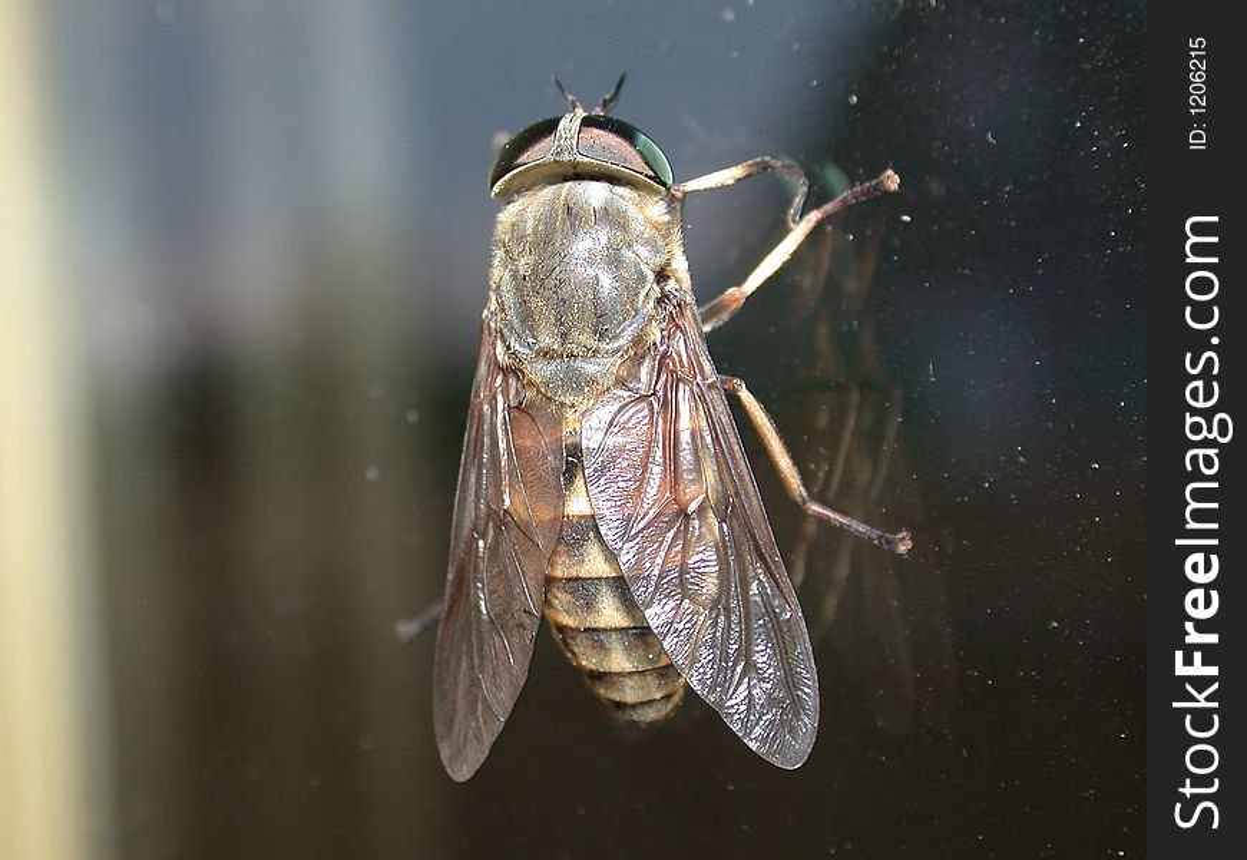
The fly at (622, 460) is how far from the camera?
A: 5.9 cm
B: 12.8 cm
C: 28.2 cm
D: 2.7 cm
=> A
